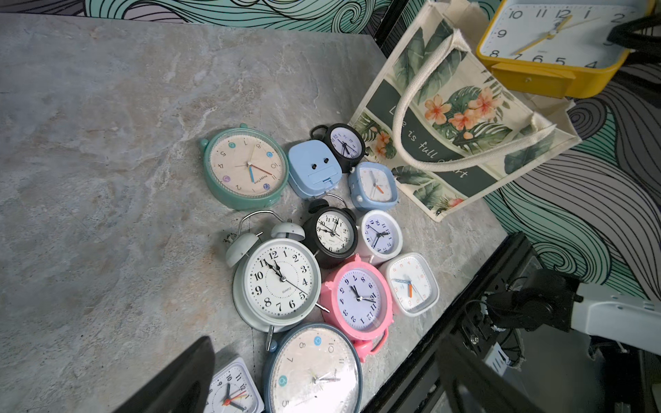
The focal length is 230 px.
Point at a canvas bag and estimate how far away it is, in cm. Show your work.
Position in the image: (458, 134)
Edge pixels: (393, 51), (515, 178)
Size in the image = sqrt((515 - 393)^2 + (178 - 51)^2) = 176 px
Real size: about 28.6 cm
Distance from the camera = focal length * real size / size in the image = 230 * 28.6 / 176 = 37.4 cm
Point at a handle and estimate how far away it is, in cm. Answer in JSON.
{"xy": [455, 42], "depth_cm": 30.3}
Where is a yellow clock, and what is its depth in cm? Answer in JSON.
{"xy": [545, 50], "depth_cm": 29.3}
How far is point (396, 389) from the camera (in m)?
0.346
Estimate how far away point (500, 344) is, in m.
0.453
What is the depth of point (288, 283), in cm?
30.2
